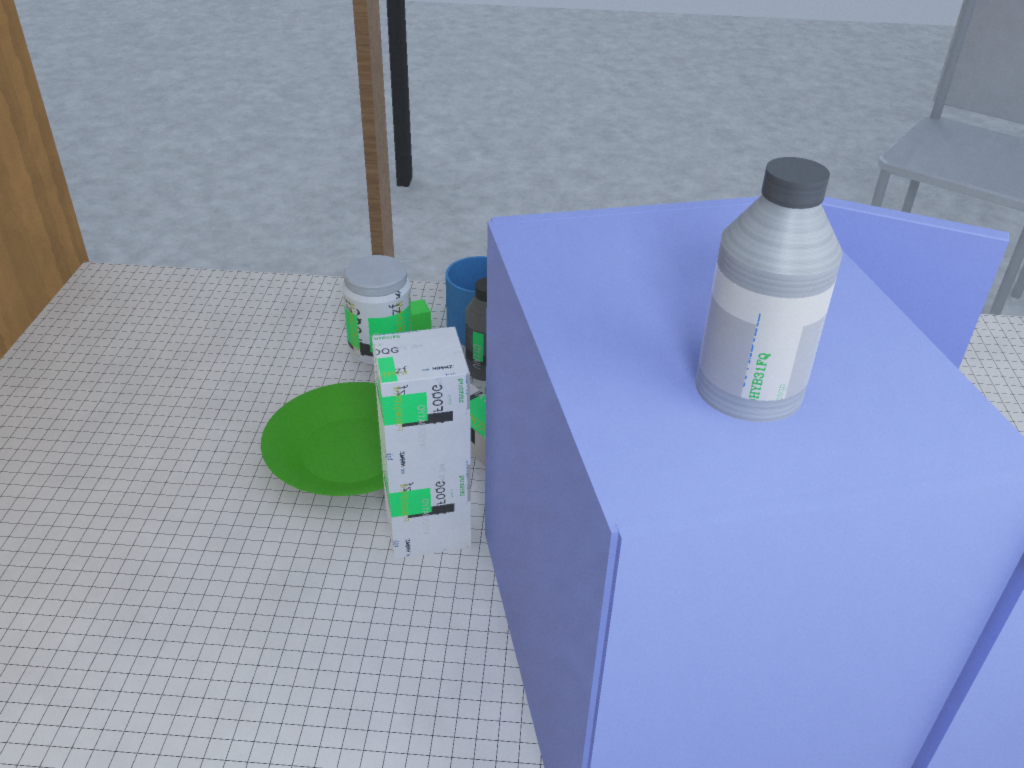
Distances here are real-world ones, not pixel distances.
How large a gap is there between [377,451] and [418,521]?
153 mm

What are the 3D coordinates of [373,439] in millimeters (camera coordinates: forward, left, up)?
(981, 145, -58)

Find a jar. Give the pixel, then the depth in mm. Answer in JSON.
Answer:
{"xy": [375, 302], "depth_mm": 1030}

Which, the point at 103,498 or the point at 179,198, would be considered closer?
the point at 103,498

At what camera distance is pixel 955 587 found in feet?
1.717

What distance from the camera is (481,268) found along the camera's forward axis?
1.147 meters

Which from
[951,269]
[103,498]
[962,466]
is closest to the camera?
[962,466]

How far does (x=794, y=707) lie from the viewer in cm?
56.7

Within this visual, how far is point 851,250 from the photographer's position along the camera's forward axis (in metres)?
0.732

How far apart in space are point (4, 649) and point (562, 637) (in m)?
0.489

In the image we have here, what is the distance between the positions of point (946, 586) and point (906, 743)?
0.547ft

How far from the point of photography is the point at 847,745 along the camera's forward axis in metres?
0.610

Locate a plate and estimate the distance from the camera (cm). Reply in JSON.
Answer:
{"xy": [327, 441], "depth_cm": 97.7}

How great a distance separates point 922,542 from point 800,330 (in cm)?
13.1

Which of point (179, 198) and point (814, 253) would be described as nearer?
point (814, 253)

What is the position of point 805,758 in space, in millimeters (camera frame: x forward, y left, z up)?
(609, -190, -243)

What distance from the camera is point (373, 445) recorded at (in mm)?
973

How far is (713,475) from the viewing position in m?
0.475

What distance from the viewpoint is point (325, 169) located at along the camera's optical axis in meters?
3.429
